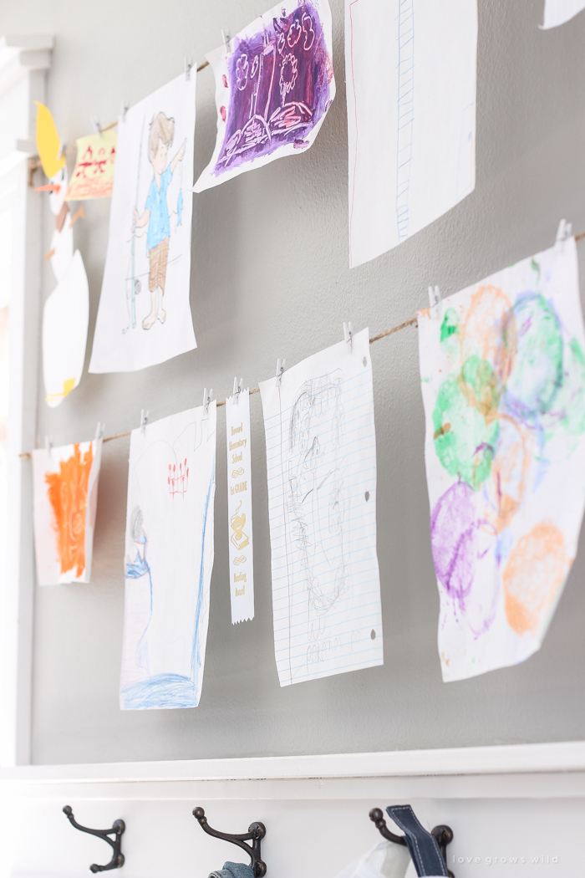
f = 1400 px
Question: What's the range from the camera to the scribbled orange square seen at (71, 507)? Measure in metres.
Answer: Roughly 1.508 metres.

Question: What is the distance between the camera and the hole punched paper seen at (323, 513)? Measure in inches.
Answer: That's 47.4 inches.

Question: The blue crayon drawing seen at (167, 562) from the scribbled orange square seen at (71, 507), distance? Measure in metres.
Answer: Somewhere around 0.195 metres.

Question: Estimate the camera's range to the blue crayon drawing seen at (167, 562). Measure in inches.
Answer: I'd estimate 53.5 inches.

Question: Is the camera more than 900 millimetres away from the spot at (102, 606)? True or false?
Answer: True.

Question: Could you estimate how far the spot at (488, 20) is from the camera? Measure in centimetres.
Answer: Approximately 117.8 centimetres.

